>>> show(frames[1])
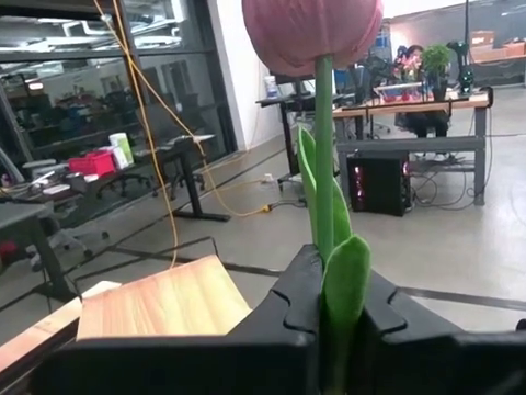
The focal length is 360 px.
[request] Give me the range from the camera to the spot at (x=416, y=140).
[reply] 2.81 m
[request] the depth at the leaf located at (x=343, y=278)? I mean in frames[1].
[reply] 0.07 m
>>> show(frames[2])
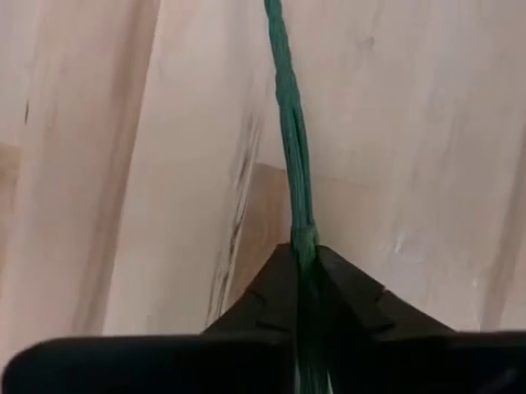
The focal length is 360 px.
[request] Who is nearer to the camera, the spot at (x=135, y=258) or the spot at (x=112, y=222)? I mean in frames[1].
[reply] The spot at (x=135, y=258)
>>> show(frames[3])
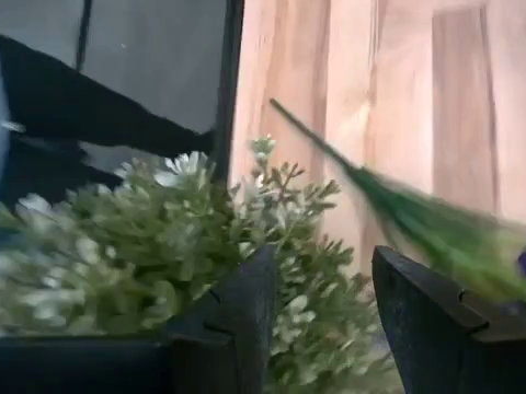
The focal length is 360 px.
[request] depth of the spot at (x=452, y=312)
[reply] 0.06 m
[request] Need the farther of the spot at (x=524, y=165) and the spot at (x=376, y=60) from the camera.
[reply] The spot at (x=376, y=60)
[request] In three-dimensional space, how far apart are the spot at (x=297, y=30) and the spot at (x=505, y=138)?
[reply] 0.21 m
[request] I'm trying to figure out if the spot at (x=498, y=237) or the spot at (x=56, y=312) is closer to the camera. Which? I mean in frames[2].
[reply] The spot at (x=498, y=237)
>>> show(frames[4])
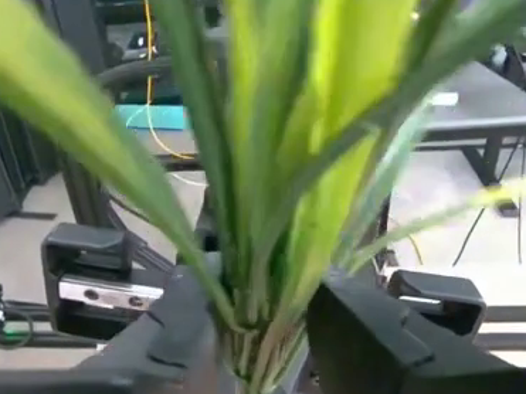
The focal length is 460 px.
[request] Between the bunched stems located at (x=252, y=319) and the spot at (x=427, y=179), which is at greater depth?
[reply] The spot at (x=427, y=179)
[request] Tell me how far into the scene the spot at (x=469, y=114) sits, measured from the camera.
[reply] 1.10 m
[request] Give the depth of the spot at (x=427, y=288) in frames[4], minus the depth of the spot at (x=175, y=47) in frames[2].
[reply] 0.07 m
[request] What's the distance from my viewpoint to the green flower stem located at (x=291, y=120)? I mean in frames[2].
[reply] 0.12 m
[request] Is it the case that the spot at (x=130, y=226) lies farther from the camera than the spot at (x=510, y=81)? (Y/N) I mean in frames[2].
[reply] Y
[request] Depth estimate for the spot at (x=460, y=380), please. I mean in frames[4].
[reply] 0.05 m
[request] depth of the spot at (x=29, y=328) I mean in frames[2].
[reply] 0.14 m
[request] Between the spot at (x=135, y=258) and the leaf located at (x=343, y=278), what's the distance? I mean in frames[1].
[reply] 3.15 m
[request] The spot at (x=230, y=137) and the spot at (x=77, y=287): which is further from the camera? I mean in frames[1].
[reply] The spot at (x=230, y=137)
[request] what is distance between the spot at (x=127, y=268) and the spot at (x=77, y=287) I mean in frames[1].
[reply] 0.36 m
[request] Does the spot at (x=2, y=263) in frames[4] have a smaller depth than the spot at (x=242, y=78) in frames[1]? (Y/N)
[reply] Y
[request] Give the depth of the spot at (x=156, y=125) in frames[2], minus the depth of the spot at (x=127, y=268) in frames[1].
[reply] -2.73 m
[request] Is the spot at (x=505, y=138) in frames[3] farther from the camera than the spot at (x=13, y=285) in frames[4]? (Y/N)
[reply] N
